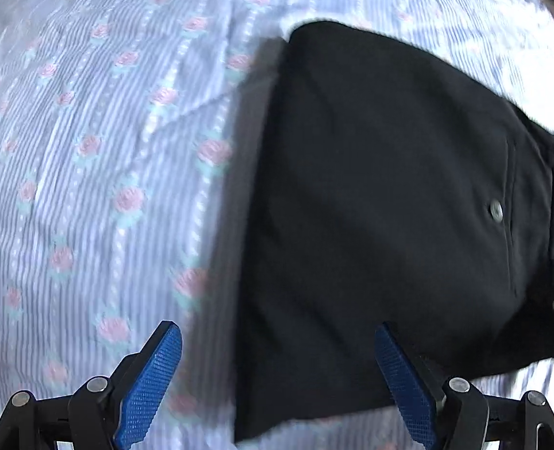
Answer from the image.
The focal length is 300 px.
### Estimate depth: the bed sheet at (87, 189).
Roughly 0.183 m.

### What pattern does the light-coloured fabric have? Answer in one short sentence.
It has small pink motifs scattered over a pale blue and white background.

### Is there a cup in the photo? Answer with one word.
No

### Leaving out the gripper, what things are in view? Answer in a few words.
A black garment and a patterned sheet.

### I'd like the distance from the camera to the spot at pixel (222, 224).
Roughly 0.185 m from the viewpoint.

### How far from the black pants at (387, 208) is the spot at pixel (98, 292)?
Best guess: 0.201 m.

